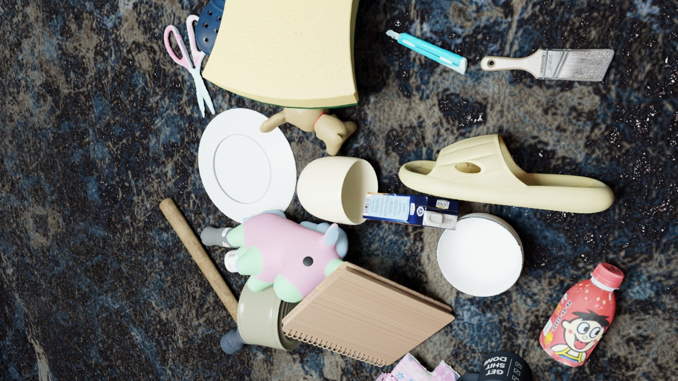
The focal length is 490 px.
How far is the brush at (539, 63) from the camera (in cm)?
60.3
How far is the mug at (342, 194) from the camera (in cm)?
73.6
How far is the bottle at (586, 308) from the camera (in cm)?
62.8
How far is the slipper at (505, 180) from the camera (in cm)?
60.9
